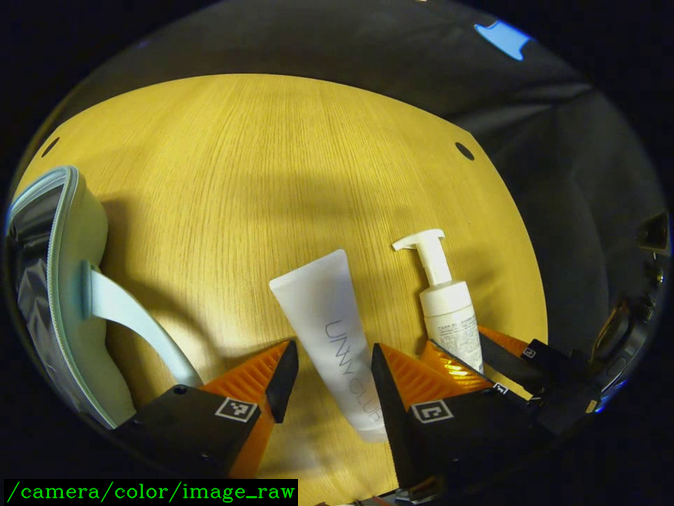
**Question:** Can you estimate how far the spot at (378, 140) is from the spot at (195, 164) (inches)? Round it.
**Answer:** 9 inches

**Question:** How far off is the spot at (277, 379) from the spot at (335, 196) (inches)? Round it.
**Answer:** 7 inches

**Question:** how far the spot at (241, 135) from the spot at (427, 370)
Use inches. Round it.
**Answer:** 10 inches

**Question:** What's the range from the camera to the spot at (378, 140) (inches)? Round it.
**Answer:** 10 inches

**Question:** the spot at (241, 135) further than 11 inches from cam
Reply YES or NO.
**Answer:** NO

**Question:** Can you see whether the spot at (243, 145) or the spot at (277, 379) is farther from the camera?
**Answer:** The spot at (243, 145)

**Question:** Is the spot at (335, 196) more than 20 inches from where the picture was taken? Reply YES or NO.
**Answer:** NO

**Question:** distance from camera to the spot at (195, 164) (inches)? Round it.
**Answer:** 6 inches

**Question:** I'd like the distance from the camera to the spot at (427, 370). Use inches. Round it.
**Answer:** 4 inches

